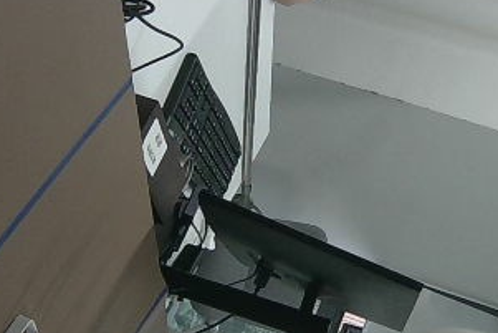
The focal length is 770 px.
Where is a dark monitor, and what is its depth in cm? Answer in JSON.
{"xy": [369, 290], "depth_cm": 107.0}
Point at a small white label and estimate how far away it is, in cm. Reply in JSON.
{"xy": [156, 138], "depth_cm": 99.7}
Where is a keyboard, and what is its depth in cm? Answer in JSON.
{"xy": [192, 111], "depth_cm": 123.5}
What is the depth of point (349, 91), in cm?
242.3
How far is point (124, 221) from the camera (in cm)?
89.0
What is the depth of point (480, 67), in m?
2.477
